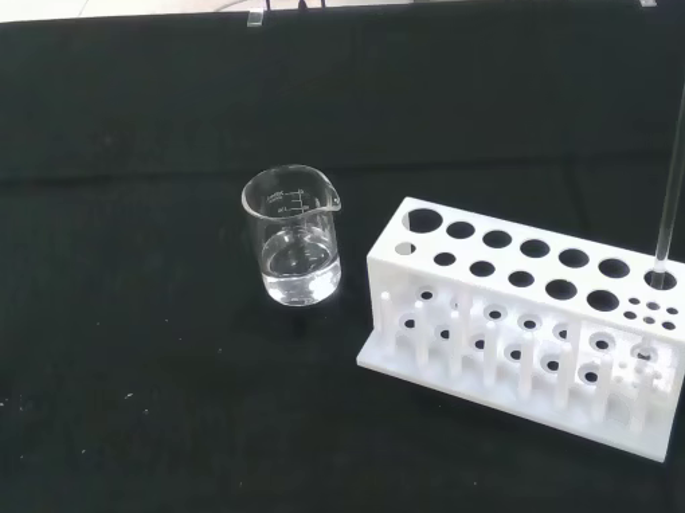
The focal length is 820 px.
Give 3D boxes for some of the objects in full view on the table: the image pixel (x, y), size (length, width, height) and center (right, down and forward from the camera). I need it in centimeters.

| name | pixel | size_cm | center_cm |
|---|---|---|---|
| glass beaker | [290, 210] | [7.0, 6.9, 9.6] | [-3.6, -1.5, 66.9] |

